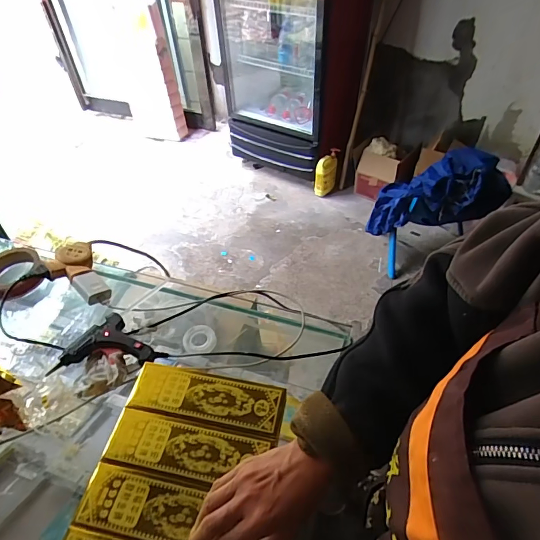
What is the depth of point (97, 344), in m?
0.57
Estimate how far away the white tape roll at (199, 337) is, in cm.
61.8
